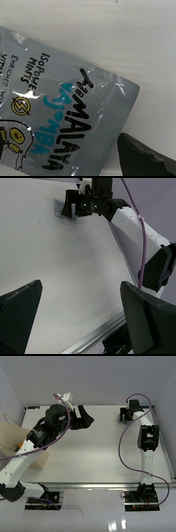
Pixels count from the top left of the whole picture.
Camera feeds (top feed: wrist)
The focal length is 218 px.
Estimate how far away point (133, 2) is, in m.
0.139
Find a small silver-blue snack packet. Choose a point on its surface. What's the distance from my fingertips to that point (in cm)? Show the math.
Where the fingertips would meet: at (59, 138), depth: about 14.9 cm
Small silver-blue snack packet: at (46, 119), depth: about 14.7 cm
Ahead = object depth - fingertip depth = 14.7 - 14.9 = -0.2 cm
Right of the fingertips: about -0.9 cm
Down from the fingertips: about -1.3 cm
Total distance = sqrt(ahead^2 + right^2 + down^2) = sqrt((-0.2)^2 + (-0.9)^2 + (-1.3)^2) = 1.6 cm
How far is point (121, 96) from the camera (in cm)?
14.5
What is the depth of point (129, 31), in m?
0.142
